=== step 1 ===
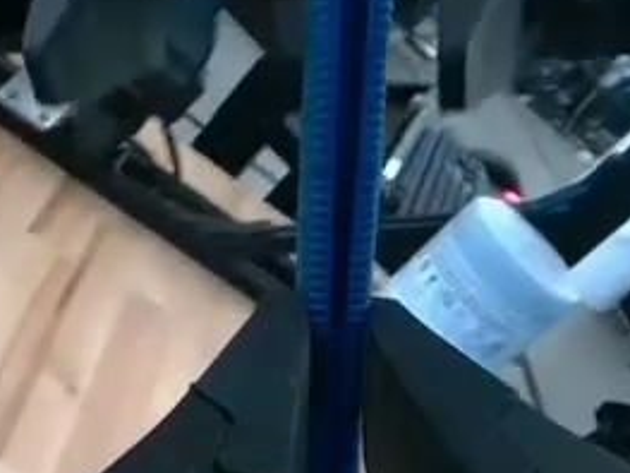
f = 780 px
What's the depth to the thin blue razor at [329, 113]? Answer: around 9.3 cm
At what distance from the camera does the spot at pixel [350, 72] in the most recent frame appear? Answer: around 9.2 cm
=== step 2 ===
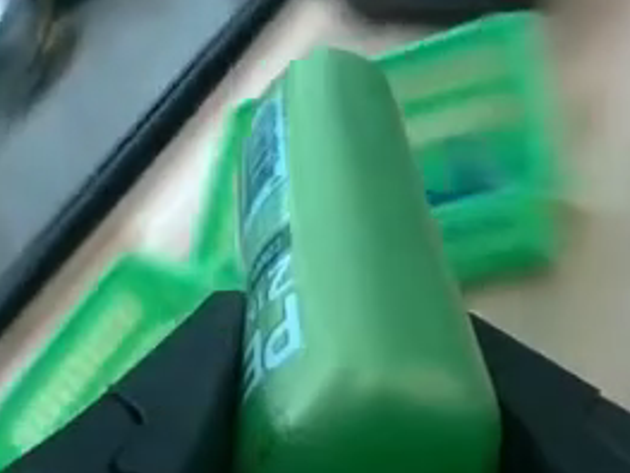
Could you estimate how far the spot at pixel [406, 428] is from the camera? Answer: around 7.1 cm
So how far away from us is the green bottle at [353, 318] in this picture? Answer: around 7.8 cm
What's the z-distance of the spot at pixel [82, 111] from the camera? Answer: around 267.6 cm
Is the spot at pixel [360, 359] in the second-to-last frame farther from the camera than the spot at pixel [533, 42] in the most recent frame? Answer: no
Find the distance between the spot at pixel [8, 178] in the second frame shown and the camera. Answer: around 257.3 cm
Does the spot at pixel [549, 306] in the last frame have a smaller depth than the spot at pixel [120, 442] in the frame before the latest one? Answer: yes
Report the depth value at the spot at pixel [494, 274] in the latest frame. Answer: around 32.7 cm
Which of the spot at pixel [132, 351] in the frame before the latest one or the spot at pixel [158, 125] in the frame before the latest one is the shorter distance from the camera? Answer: the spot at pixel [132, 351] in the frame before the latest one
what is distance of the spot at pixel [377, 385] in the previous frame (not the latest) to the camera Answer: around 8.9 cm
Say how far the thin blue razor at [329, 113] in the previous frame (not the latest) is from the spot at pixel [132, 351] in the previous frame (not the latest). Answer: around 47.2 cm
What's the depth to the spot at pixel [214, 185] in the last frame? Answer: around 37.1 cm
